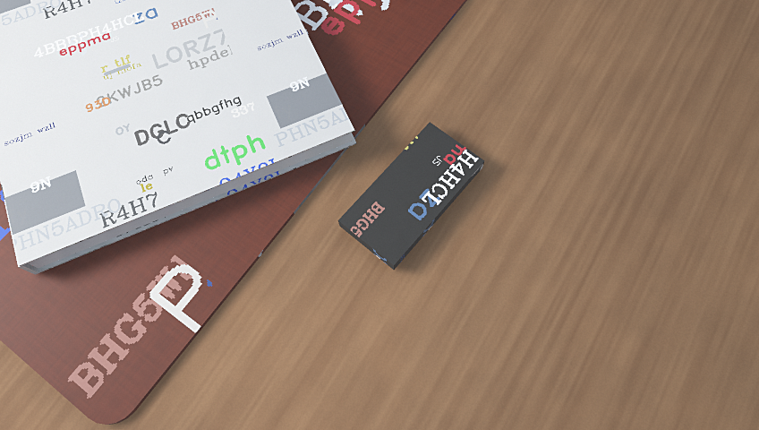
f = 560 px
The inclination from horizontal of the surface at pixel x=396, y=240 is 0 deg.
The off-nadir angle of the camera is 21 deg.
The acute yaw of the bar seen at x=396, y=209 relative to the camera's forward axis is 45 deg.
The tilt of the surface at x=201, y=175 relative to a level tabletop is 0 deg.
